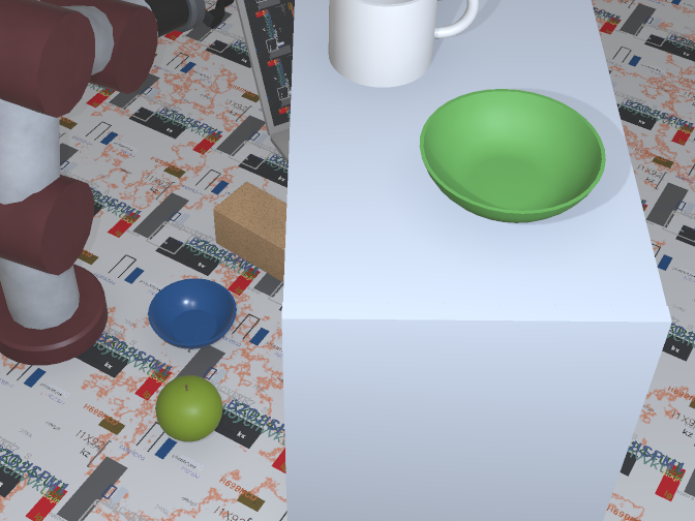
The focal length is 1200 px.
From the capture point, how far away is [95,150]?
167.9 cm

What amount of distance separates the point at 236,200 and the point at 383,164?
623mm

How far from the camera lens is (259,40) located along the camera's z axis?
1.647 meters

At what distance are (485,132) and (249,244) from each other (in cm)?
62.6

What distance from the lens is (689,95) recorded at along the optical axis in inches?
70.54

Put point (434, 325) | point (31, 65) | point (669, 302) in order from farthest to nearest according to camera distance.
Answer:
point (669, 302)
point (31, 65)
point (434, 325)

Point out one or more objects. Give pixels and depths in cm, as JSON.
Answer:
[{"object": "box", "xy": [253, 227], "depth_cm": 149.4}, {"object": "bowl", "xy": [512, 154], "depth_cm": 93.2}]

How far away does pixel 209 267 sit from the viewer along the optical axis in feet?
5.031

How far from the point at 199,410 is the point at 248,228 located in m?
0.278

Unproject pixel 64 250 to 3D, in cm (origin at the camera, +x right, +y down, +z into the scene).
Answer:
(-31.3, -1.1, 132.2)

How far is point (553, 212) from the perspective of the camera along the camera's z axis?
84.6cm

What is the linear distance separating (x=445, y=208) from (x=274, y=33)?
825 mm

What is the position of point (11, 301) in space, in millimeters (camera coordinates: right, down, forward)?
(-390, 47, 1390)

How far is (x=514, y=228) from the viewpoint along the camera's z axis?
2.897 ft

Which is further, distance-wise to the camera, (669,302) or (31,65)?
(669,302)

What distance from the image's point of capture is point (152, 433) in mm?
1358

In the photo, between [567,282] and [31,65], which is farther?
[31,65]

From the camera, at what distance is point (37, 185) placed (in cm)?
127.2
